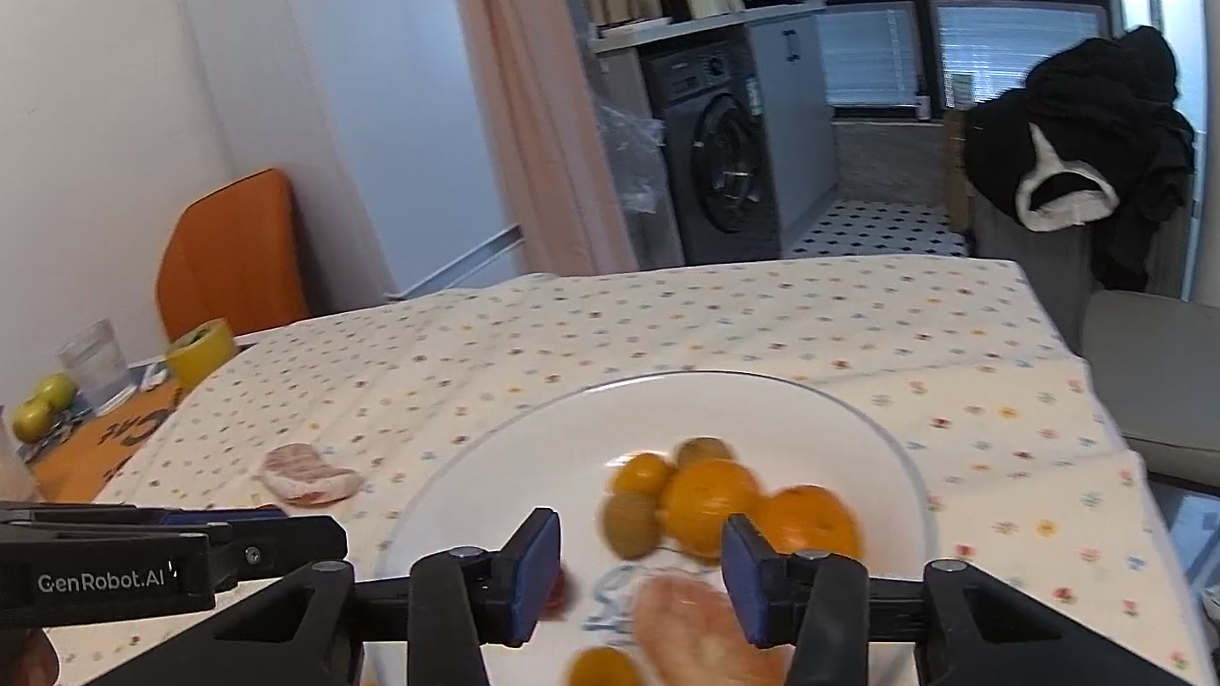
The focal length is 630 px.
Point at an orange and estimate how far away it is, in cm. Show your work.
Pixel: (706, 493)
Endpoints: (678, 542), (735, 462)
Size in pixels = sqrt((735 - 678)^2 + (542 - 462)^2) = 98 px
Real size ≈ 3.7 cm
Depth = focal length * real size / size in pixels = 630 * 3.7 / 98 = 23.8 cm
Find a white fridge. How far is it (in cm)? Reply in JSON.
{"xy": [320, 2], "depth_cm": 80.8}
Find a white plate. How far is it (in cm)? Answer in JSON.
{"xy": [556, 454], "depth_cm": 28.8}
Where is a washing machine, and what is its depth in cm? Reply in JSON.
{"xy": [702, 79], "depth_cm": 165.0}
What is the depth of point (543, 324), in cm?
45.8
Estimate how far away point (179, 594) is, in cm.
10.6
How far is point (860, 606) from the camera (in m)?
0.077
